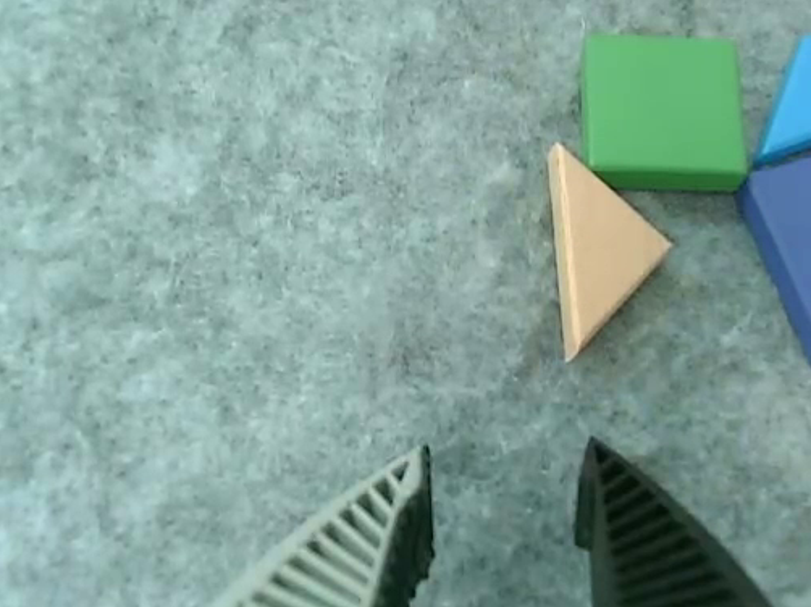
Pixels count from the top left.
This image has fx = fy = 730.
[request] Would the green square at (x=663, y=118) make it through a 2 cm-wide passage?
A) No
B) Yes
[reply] A) No
